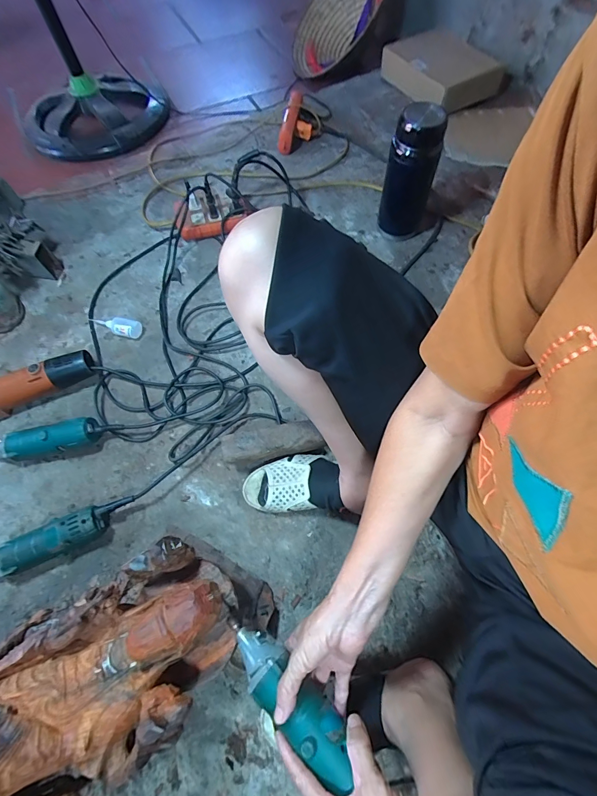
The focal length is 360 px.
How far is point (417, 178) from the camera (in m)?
0.696
